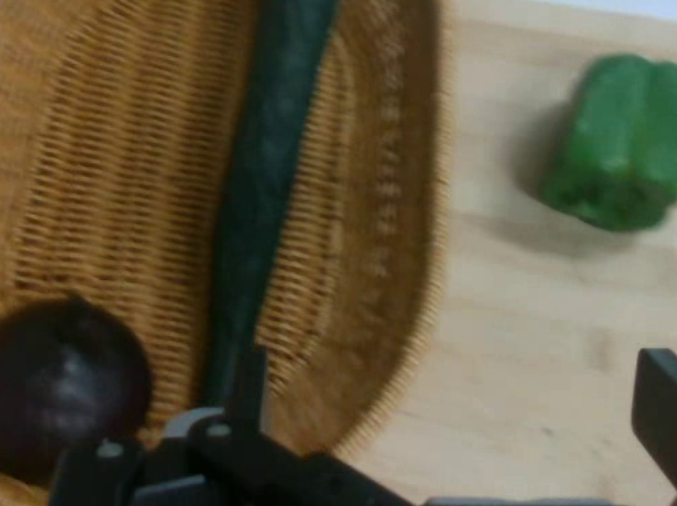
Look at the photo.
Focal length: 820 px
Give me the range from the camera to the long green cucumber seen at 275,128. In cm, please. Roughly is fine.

About 38 centimeters.

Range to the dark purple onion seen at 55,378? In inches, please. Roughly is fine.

Close to 14 inches.

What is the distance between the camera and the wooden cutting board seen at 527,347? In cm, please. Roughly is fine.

The depth is 43 centimeters.

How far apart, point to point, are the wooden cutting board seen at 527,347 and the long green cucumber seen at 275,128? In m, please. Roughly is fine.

Somewhere around 0.17 meters.

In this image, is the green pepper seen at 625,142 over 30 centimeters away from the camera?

Yes.

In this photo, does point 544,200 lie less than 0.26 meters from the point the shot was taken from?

No.

